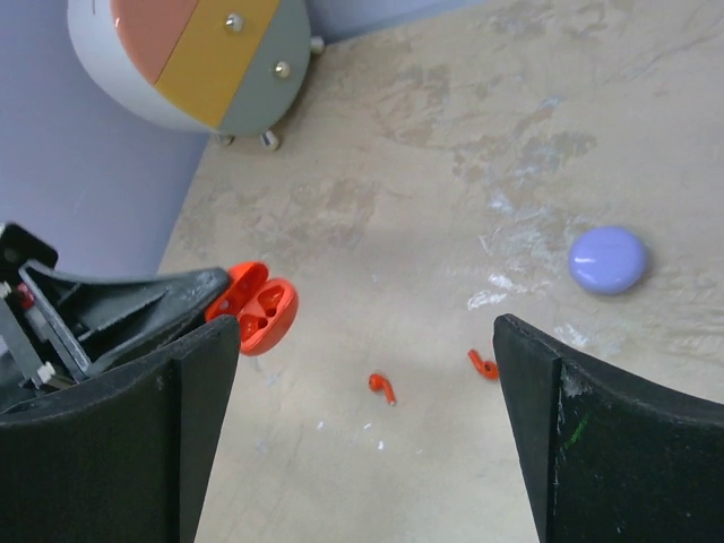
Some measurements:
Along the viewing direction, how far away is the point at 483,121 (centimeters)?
roughly 43.0 cm
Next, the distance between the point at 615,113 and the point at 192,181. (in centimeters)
roughly 61.0 cm
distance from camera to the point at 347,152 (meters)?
roughly 0.527 m
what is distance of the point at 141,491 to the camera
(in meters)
roughly 0.086 m
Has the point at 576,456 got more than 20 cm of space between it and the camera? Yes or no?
no
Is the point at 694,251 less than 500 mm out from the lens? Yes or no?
yes
